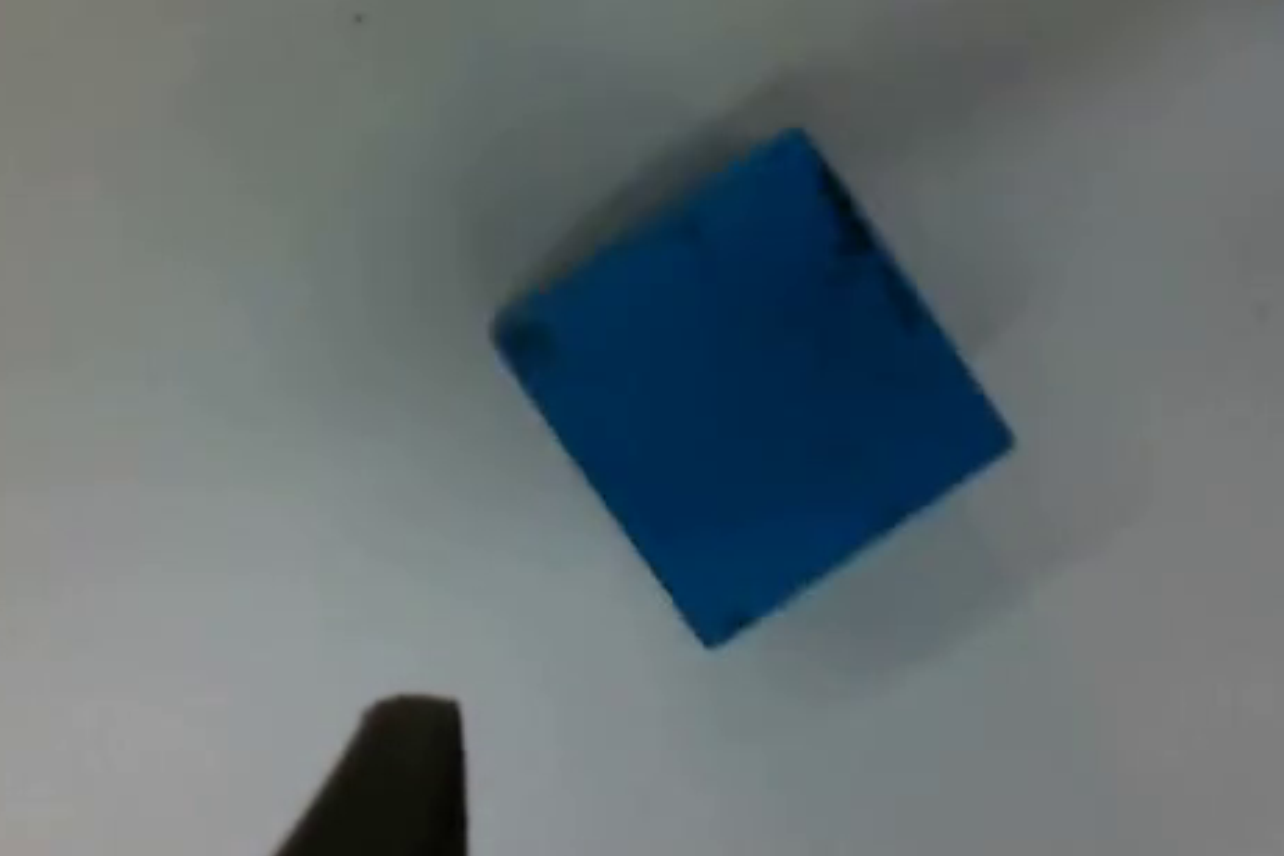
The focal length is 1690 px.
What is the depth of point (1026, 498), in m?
0.266
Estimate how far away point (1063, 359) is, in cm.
26.6
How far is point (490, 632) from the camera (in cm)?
26.5
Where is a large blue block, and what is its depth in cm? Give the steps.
Pixel: (754, 384)
Edges: (591, 484), (901, 273)
Apparent span = √((901 - 591)² + (484 - 273)²) = 375 px
Actual span ≈ 4.9 cm
Distance from the camera = focal length × actual span / apparent span = 1690 × 4.9 / 375 = 22.1 cm
